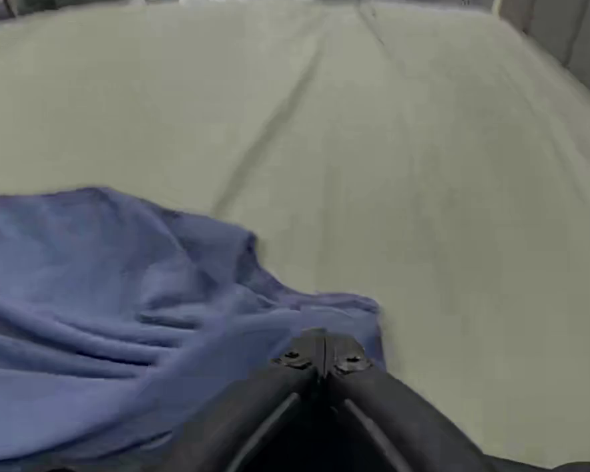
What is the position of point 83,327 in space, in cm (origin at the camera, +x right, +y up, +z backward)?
(-15.6, -7.3, -25.3)

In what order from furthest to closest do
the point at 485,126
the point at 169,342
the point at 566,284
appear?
the point at 485,126 > the point at 566,284 > the point at 169,342

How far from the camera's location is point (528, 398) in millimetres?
235

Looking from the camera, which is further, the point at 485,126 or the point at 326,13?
the point at 326,13

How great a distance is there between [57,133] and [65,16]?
56.4 cm

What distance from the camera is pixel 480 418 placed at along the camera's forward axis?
23.2cm

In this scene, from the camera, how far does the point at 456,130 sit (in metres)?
0.430

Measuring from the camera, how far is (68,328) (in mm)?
248

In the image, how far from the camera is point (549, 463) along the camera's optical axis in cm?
20.3

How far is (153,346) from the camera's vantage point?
0.819ft

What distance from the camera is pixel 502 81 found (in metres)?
0.519

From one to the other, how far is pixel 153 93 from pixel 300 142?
231 mm

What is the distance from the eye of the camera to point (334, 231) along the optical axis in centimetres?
33.4

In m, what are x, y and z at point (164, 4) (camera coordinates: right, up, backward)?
(-0.319, 0.520, -0.737)

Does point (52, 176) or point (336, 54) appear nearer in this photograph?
point (52, 176)

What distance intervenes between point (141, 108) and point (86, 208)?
0.192 metres

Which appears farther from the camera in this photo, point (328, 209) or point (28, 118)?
point (28, 118)

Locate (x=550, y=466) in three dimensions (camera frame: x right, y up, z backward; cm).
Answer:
(17.3, -17.6, -20.2)

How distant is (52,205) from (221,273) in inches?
7.70

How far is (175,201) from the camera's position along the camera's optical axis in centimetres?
35.4

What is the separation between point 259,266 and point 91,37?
64.2 centimetres

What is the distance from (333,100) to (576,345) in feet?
1.300

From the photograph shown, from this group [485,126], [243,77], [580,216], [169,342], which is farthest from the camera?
[243,77]
